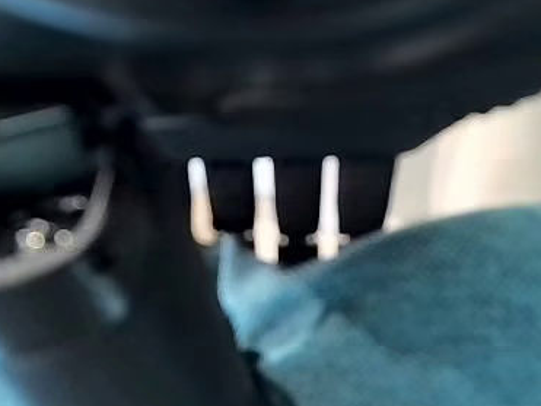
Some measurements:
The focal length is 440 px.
Estimate how far from the lens the spot at pixel (89, 244) is. I need it in mm. Answer in JSON.

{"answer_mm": 60}

Estimate how far from the lens the spot at pixel (308, 170) is. I need it in mm. Answer in JSON.

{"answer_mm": 110}

Estimate how far from the lens the spot at pixel (13, 377) is. I need it in mm. Answer in JSON.

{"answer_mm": 64}

Estimate how far from the lens the spot at pixel (140, 357) is. I need it in mm. Answer in JSON.

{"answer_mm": 68}

